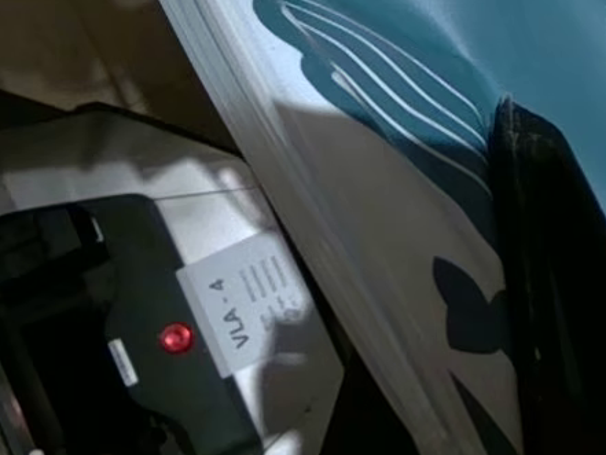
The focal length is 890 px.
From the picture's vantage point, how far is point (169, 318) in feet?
2.618

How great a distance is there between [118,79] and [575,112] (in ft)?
3.328

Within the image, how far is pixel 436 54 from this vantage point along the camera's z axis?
116 mm

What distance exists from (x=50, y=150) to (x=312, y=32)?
746mm

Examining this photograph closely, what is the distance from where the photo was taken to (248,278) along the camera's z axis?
2.586 feet

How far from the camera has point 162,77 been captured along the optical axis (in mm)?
1076

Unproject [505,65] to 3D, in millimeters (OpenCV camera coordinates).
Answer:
(27, -22, 117)

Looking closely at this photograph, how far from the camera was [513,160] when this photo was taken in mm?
99

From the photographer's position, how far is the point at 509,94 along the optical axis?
0.115 metres

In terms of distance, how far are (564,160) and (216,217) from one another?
0.710 m

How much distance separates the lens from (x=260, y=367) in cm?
78.2

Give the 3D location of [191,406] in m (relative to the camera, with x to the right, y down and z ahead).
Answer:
(-0.093, 0.150, 0.793)

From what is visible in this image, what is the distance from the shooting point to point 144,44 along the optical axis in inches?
42.55

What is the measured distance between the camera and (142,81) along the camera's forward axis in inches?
42.49

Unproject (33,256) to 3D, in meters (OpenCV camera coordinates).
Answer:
(-0.244, 0.024, 0.857)

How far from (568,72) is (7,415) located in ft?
1.469

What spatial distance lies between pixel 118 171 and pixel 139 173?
1.9 centimetres

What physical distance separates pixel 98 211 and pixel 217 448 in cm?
23.3
